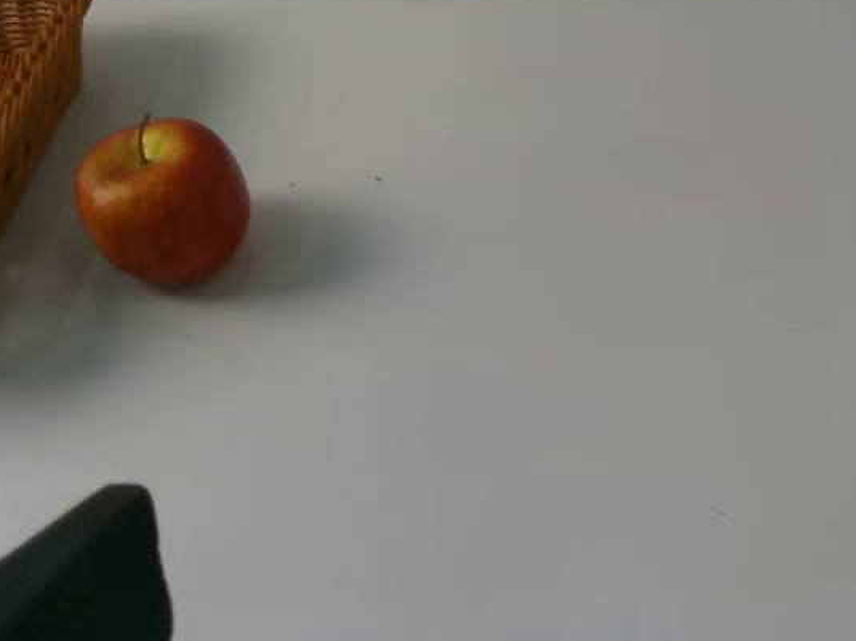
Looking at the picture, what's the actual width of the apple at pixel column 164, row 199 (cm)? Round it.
8

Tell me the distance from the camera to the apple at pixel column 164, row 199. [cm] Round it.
47

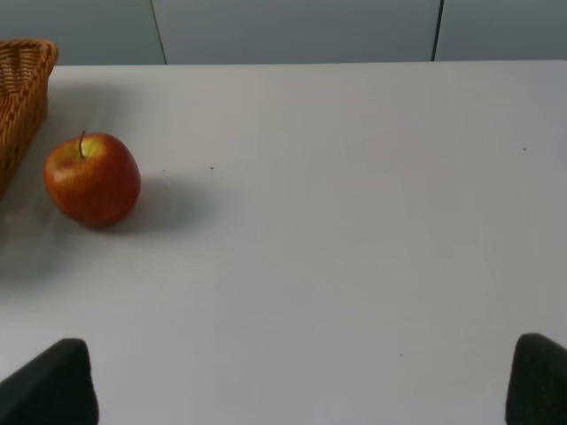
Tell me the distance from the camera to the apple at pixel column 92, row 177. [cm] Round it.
47

